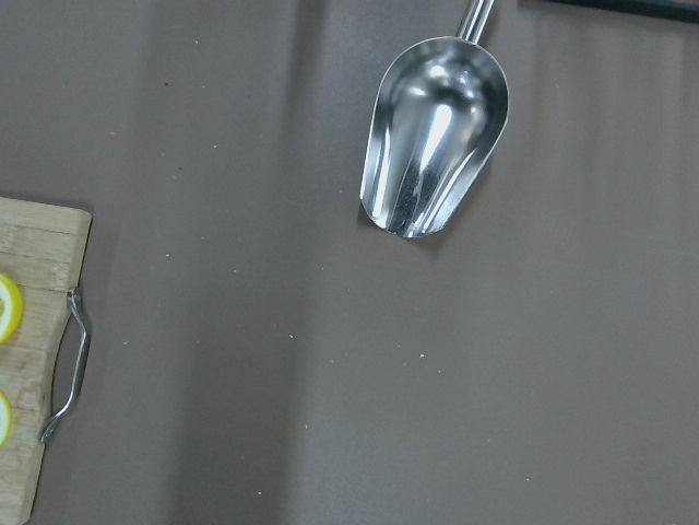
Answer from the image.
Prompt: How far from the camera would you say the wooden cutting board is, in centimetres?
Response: Depth: 38.6 cm.

